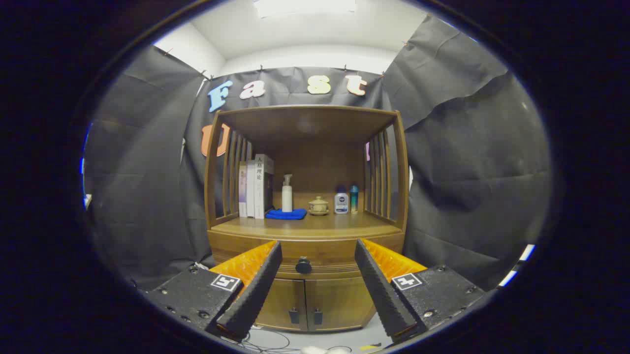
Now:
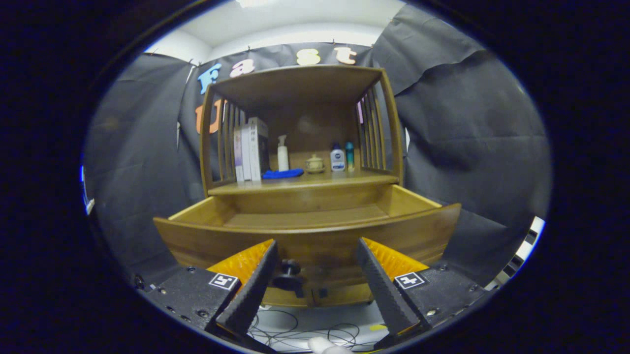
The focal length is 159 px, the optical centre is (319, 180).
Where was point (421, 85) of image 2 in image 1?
[430, 121]
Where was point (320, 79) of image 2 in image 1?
[330, 119]
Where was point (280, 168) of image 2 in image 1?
[284, 208]
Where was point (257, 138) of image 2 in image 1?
[262, 176]
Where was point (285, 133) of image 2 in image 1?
[291, 172]
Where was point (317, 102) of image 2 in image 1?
[326, 140]
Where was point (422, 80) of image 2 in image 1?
[431, 116]
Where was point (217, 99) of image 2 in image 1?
[225, 126]
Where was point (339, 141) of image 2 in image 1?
[344, 183]
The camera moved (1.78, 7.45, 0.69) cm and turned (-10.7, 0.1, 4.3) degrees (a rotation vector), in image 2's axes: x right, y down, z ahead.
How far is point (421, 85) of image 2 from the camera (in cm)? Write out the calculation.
In image 1: (430, 121)
Lens distortion: too large to triangulate
Estimated depth ≈ 59.8 cm
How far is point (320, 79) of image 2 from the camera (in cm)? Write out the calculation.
In image 1: (330, 119)
Lens distortion: too large to triangulate
Estimated depth ≈ 42.1 cm
